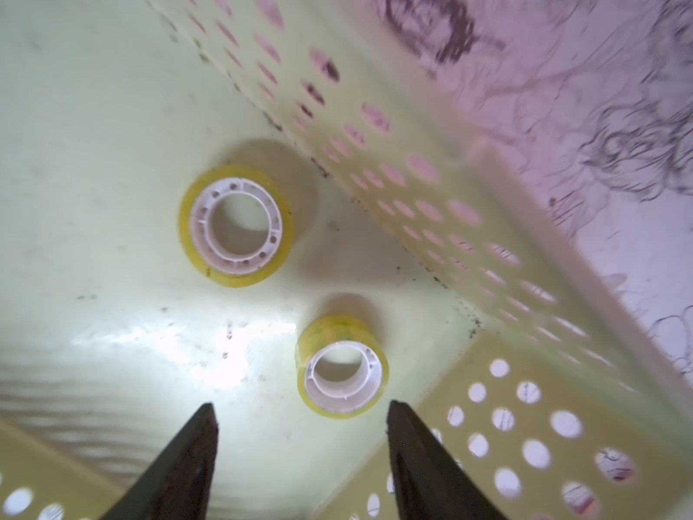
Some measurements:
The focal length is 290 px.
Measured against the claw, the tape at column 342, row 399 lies right.
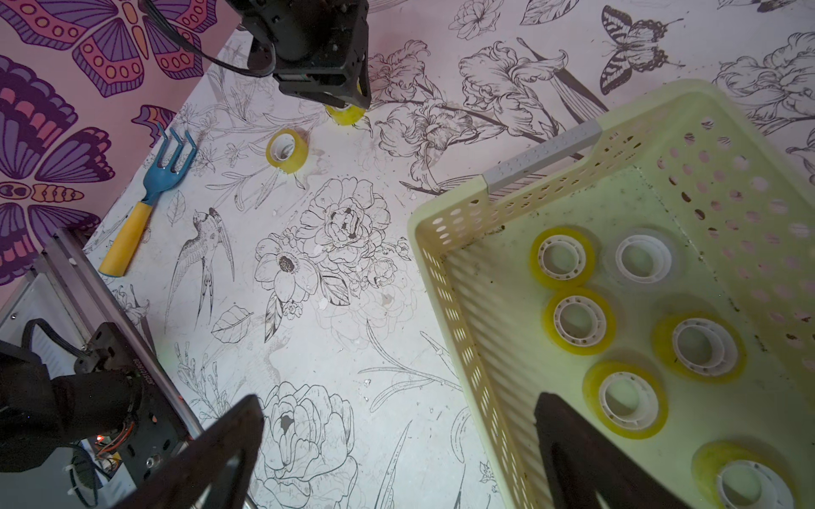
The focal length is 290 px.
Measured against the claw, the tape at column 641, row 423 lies right.
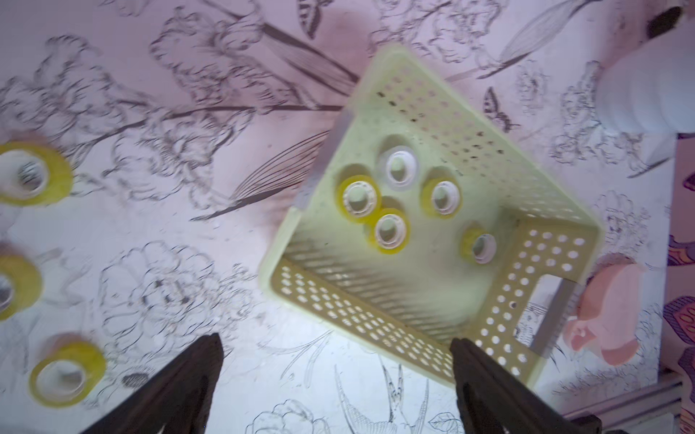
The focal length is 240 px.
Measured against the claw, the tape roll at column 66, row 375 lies left.
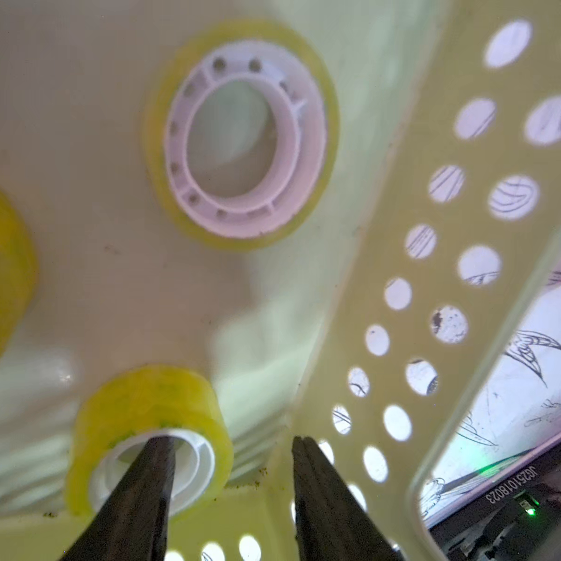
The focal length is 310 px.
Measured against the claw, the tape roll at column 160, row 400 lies left.
